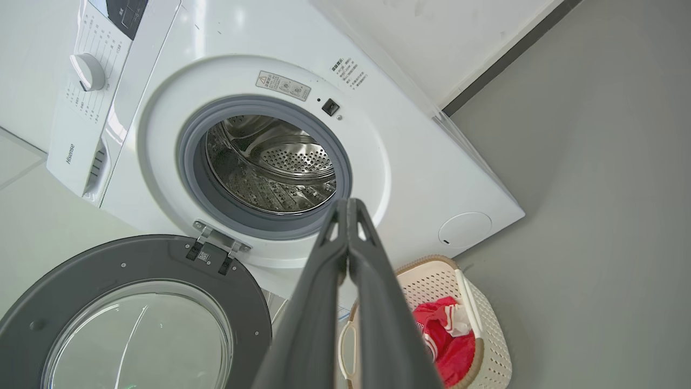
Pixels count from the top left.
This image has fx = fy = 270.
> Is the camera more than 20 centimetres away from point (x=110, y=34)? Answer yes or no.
yes
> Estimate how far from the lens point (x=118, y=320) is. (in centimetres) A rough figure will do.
46
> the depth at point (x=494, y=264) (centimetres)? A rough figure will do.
59
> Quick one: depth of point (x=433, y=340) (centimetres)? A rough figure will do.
47
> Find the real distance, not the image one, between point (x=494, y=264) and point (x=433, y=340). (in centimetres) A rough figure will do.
23
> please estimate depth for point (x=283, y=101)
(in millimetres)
436
